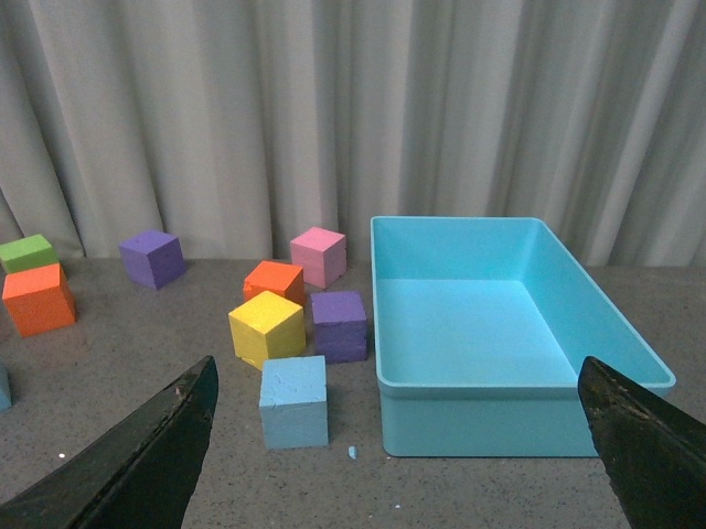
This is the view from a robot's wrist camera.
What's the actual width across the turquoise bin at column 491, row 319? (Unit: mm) 278 mm
